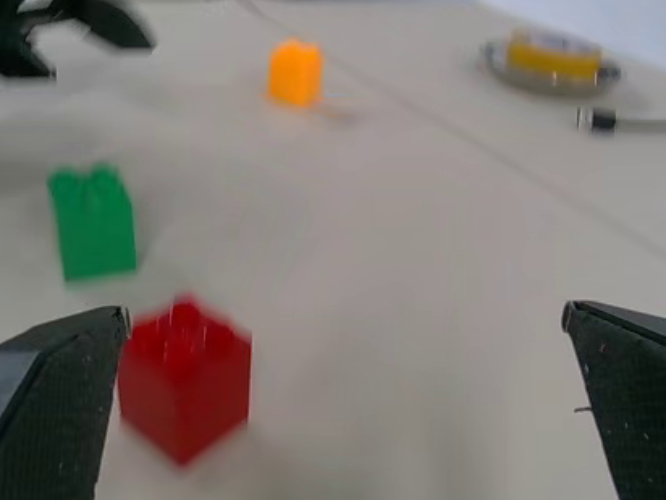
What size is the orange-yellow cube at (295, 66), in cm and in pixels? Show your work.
Actual span ≈ 4.8 cm
Edge pixels: (293, 103), (298, 40)
Apparent span = √((298 − 293)² + (103 − 40)²) = 63 px
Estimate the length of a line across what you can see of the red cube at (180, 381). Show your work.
Actual span ≈ 4.6 cm
Edge pixels: (140, 431), (228, 325)
Apparent span = √((228 − 140)² + (431 − 325)²) = 138 px
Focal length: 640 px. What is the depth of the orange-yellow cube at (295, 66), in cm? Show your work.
Distance from the camera = focal length × actual span / apparent span = 640 × 4.8 / 63 = 48.8 cm
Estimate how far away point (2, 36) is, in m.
0.34
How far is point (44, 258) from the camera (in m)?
0.30
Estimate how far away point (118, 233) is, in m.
0.28
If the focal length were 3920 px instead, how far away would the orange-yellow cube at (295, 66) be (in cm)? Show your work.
Distance from the camera = focal length × actual span / apparent span = 3920 × 4.8 / 63 = 298.7 cm
